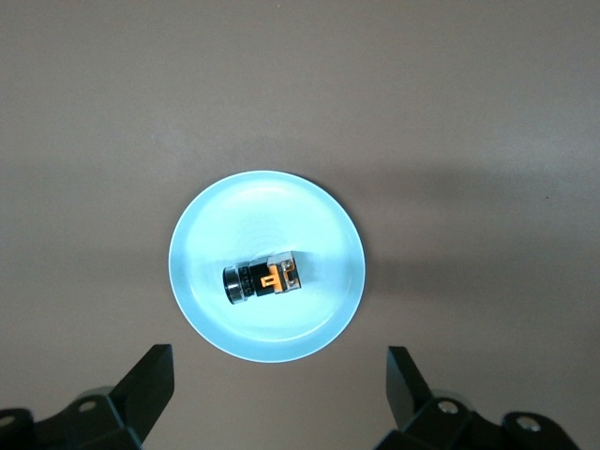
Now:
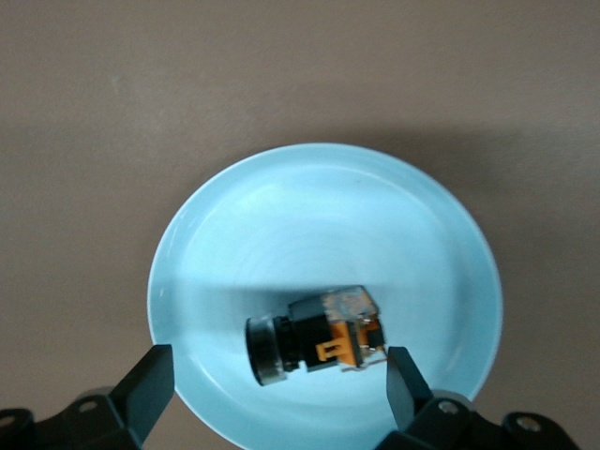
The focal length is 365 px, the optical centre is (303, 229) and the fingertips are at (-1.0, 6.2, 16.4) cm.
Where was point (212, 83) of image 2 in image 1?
[207, 137]
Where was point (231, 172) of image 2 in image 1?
[216, 186]
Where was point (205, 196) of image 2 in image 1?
[201, 200]
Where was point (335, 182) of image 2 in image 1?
[275, 192]
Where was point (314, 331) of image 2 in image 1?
[260, 271]
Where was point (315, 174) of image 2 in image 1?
[264, 188]
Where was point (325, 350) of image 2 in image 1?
[265, 281]
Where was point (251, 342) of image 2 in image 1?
[226, 279]
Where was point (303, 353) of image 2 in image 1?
[253, 283]
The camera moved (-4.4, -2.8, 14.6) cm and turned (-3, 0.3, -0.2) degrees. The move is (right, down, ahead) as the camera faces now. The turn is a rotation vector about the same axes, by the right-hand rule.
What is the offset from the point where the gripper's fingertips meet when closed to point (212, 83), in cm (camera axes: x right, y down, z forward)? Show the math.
Match in image 1: (207, 137)
Lens distortion: small
Corrected for the turn = (207, 137) rotated by (3, -0.3, 0.2) degrees = (204, 116)
Disparity in y = 116 - 83 = 33 px
Pixels from centre = 116 - 229 = -113 px
Depth = (focal length * move down - pixels from centre * move ahead) / disparity = (365 * (-2.8) - (-113) * 14.6) / 33 = (-1022 - (-1649.8)) / 33 = 627.8 / 33 = 19.0 cm
Right of the camera = (x - centre x) * depth / focal length = (212 - 303) * 19.0 / 365 = -4.7 cm
Down from the camera = (y - centre y) * depth / focal length = (83 - 229) * 19.0 / 365 = -7.6 cm
Offset = (right, down, depth) - fingertips = (-4.7, -7.6, 19.0) - (-1.0, 6.2, 16.4) = (-3.7, -13.8, 2.6) cm
If I closed now, would that point be between the fingertips? no
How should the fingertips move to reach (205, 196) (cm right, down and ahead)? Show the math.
Match in image 1: (201, 200)
Lens distortion: small
Corrected for the turn = (201, 200) rotated by (3, -0.3, 0.2) degrees = (198, 180)
Disparity in y = 180 - 196 = -16 px
Pixels from centre = 180 - 229 = -49 px
Depth = (focal length * move down - pixels from centre * move ahead) / disparity = (365 * (-2.8) - (-49) * 14.6) / (-16) = (-1022 - (-715.4)) / (-16) = -306.6 / (-16) = 19.2 cm
Right of the camera = (x - centre x) * depth / focal length = (205 - 303) * 19.2 / 365 = -5.2 cm
Down from the camera = (y - centre y) * depth / focal length = (196 - 229) * 19.2 / 365 = -1.7 cm
Offset = (right, down, depth) - fingertips = (-5.2, -1.7, 19.2) - (-1.0, 6.2, 16.4) = (-4.2, -7.9, 2.8) cm
If I closed now, would that point be between the fingertips? no
